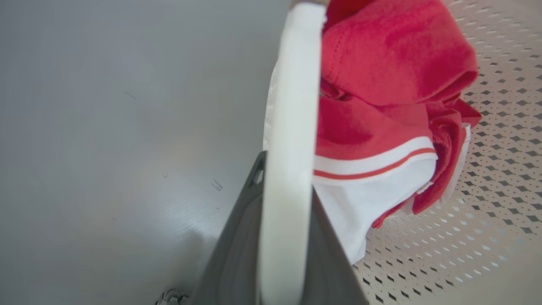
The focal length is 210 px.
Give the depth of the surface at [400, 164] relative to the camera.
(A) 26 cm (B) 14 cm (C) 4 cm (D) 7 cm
B
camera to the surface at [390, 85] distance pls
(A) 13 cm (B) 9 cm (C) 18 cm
A
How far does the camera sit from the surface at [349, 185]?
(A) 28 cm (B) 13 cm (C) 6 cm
B
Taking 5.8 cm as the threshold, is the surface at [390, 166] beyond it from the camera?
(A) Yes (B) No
A
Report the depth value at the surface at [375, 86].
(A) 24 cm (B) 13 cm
B
